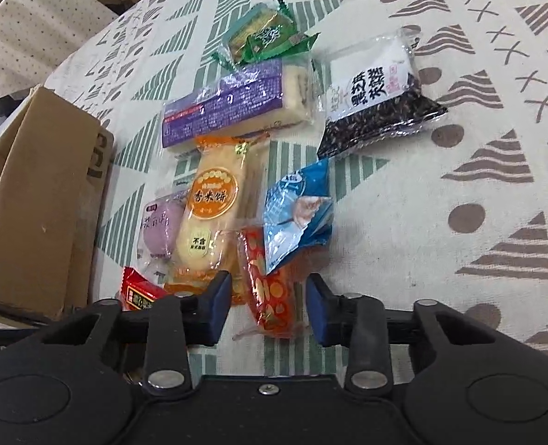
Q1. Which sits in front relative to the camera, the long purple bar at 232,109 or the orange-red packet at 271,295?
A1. the orange-red packet

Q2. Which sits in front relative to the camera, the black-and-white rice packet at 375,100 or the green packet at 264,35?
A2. the black-and-white rice packet

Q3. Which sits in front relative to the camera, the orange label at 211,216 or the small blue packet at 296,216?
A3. the small blue packet

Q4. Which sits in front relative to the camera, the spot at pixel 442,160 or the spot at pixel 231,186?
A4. the spot at pixel 442,160

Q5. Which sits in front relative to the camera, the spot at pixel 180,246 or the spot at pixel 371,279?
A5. the spot at pixel 371,279

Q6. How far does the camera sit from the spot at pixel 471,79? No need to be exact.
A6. about 156 mm

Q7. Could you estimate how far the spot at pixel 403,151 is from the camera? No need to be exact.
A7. about 162 mm

